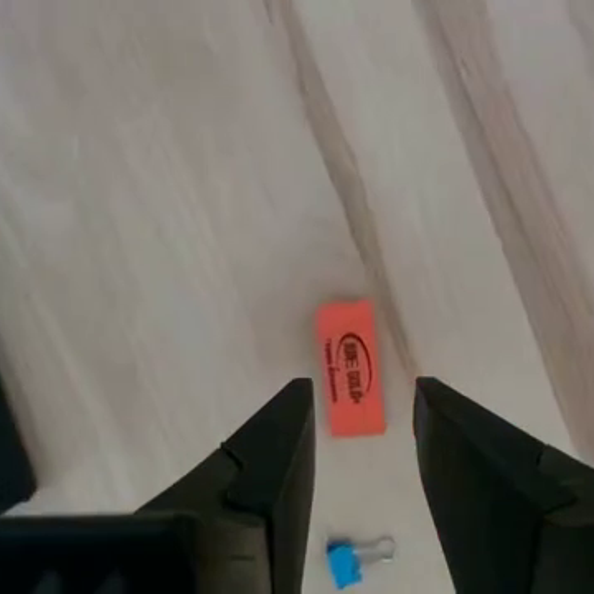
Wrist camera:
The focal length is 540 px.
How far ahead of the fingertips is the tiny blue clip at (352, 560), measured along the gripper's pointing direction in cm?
5.6
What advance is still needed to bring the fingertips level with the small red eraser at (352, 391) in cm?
7.0
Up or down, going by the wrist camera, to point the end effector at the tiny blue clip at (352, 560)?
down
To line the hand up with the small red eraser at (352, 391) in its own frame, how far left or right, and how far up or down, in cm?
right: 0.5; down: 3.8
